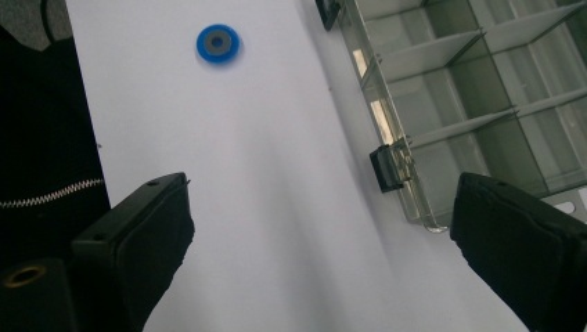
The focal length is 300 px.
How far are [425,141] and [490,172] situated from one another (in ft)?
0.169

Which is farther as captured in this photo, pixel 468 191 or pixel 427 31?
pixel 427 31

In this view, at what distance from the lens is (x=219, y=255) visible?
188 millimetres

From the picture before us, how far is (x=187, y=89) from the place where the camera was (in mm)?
205

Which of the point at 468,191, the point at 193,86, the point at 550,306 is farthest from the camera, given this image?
the point at 193,86

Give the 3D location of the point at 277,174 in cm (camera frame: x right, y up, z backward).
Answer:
(-1.0, -0.6, -19.7)

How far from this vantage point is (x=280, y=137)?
0.660 feet

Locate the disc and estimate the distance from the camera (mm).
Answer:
(216, 43), 204 mm

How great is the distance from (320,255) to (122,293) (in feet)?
0.469

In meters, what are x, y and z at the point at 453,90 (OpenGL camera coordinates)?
(0.110, 0.052, -0.206)

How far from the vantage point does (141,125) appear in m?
0.200

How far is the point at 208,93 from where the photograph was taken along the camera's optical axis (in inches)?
8.06

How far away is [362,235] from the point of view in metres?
0.192

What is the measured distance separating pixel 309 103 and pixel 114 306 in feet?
0.552

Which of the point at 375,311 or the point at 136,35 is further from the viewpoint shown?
the point at 136,35

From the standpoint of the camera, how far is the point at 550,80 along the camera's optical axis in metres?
0.208

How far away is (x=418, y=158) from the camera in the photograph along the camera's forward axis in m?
0.200

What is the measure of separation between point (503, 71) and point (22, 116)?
1.234ft
